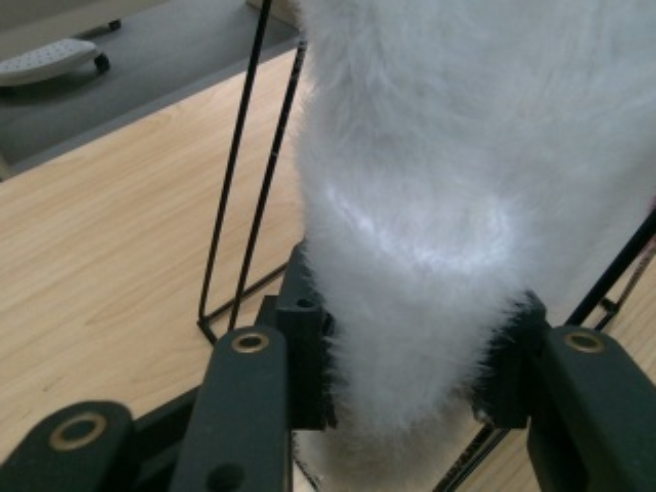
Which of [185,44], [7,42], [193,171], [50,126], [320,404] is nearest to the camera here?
[320,404]

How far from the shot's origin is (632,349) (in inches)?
9.33

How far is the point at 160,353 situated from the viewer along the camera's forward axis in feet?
0.861

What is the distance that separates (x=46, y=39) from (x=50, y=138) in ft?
1.228

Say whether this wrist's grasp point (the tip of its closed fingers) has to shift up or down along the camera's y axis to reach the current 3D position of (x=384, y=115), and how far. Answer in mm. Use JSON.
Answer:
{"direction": "up", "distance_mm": 27}

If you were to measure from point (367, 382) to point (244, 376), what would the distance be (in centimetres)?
2.6

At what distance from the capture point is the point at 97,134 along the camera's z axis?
141.2 cm

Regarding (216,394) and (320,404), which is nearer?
(216,394)

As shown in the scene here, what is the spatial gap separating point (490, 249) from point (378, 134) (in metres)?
0.028

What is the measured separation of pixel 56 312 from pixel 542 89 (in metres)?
0.308

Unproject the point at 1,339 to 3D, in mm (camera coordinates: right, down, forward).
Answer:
(-200, 57, 277)

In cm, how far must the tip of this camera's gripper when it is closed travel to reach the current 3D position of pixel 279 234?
20.3

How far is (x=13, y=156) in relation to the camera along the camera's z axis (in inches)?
53.99

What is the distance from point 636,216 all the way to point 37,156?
5.259 ft

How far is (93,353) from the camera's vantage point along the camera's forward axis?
266 mm

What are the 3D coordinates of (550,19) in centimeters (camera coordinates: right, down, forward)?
(3.2, -3.3, 6.3)

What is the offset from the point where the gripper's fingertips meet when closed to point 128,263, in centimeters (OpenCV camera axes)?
(-14.9, 0.4, 19.4)

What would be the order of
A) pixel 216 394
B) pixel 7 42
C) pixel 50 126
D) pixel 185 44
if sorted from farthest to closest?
pixel 185 44
pixel 50 126
pixel 7 42
pixel 216 394

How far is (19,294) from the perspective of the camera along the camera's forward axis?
29.8cm

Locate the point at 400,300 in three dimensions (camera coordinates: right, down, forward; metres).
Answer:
(0.012, 0.009, 0.075)

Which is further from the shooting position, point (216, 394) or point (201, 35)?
point (201, 35)

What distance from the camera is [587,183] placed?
76mm

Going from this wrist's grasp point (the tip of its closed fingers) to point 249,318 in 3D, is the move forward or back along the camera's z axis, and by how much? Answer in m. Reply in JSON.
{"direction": "forward", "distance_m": 0.157}

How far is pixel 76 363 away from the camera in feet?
0.863

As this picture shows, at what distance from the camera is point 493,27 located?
6.2cm

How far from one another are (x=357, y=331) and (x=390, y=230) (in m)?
0.020

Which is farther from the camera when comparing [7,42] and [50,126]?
[50,126]
